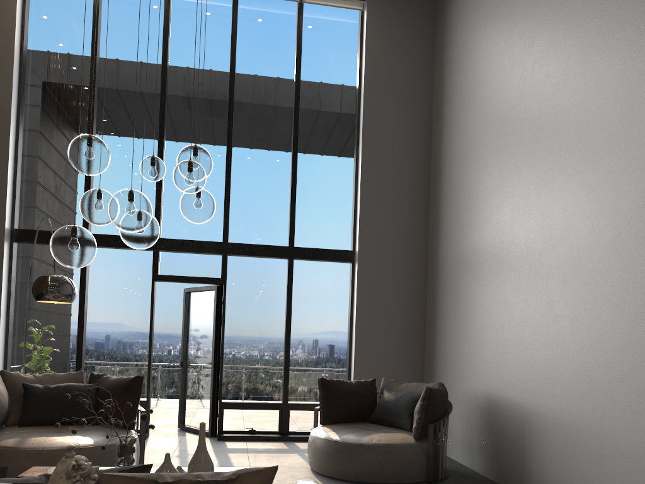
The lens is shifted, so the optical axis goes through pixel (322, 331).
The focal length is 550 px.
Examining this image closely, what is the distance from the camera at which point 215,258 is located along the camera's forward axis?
23.6 feet

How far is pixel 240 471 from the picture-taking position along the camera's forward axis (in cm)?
181

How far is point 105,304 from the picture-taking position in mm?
6953

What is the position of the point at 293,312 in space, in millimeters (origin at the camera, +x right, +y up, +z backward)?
(-381, 260, -7330)

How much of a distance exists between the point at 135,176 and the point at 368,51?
346 cm

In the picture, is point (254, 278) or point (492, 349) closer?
point (492, 349)

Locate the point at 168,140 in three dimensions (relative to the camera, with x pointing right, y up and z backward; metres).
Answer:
(-1.99, 2.46, -7.12)

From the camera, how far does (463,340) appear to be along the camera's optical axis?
6115mm

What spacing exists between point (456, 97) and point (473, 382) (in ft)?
11.2

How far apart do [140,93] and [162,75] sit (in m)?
0.37

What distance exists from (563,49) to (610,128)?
1050mm

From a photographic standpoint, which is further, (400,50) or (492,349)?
(400,50)

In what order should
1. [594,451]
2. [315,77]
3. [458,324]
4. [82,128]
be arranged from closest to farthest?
[594,451], [458,324], [82,128], [315,77]

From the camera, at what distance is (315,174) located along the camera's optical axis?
7.41 metres

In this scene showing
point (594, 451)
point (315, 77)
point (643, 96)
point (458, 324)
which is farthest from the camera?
point (315, 77)

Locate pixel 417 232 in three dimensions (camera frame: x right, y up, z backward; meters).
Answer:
(1.27, 1.33, -7.34)

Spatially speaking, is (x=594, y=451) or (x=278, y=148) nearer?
(x=594, y=451)

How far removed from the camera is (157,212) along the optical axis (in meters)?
6.97

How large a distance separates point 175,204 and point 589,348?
526cm

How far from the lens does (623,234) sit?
143 inches

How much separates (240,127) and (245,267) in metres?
1.85

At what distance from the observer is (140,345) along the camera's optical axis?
276 inches

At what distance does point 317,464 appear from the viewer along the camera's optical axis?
17.2ft
